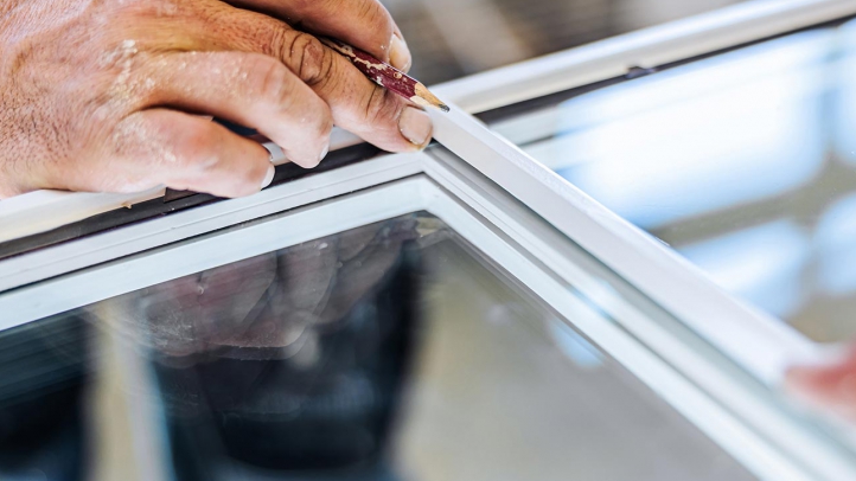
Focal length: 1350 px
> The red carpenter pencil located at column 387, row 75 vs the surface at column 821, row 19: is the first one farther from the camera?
No.
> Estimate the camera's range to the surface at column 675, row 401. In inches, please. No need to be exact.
13 in.
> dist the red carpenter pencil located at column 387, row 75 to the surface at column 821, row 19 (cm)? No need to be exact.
20 cm.
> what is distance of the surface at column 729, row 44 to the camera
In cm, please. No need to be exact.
51 cm.
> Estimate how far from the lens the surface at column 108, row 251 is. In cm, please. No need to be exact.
40 cm.
